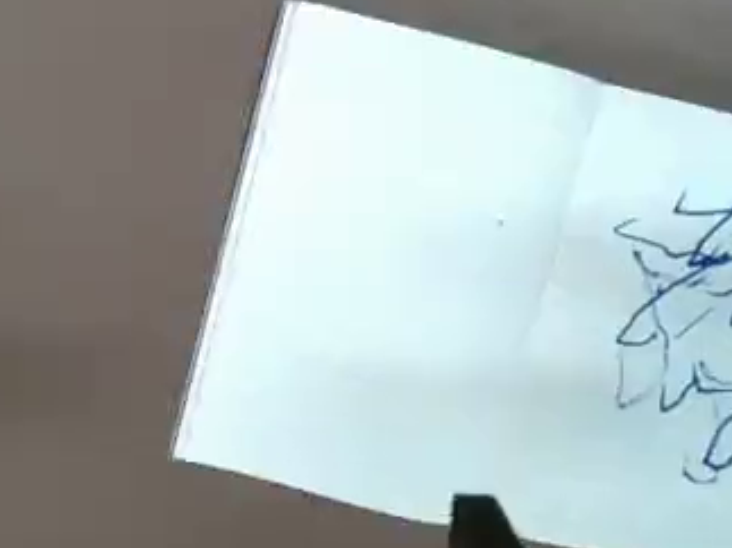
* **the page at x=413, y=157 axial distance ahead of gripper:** 0.23 meters
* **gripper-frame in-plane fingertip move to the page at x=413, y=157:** 0.08 meters to the right / 0.05 meters up
